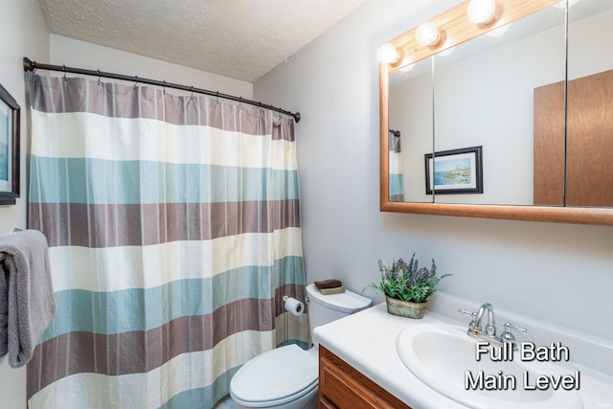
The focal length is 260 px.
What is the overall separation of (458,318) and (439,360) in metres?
0.21

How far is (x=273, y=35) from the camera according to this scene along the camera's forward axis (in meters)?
1.73

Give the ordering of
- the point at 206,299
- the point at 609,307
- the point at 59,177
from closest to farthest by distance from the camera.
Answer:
the point at 609,307
the point at 59,177
the point at 206,299

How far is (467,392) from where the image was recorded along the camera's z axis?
2.34 feet

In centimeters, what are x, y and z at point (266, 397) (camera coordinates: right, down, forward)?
(-18, 87, 117)

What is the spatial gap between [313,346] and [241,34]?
203 centimetres

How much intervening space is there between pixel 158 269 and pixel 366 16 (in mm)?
1799

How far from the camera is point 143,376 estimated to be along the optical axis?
4.52ft

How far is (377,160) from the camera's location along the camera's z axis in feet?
4.65

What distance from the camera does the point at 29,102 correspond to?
119 cm

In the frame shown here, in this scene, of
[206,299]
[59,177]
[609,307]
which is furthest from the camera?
[206,299]

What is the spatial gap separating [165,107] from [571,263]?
192cm

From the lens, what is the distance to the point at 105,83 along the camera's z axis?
1302 mm

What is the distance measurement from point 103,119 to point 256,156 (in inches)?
32.9

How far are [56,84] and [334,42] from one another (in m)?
1.49

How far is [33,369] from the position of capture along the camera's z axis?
46.4 inches

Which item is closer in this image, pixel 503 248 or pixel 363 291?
pixel 503 248

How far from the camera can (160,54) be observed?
1.95m

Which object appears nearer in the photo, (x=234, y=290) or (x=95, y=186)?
(x=95, y=186)

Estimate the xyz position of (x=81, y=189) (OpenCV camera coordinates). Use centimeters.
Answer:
(-110, -8, 127)

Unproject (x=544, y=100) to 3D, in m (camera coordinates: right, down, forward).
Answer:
(0.81, -0.35, 0.88)

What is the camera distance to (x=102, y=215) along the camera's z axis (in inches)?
50.9

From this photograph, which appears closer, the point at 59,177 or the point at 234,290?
the point at 59,177
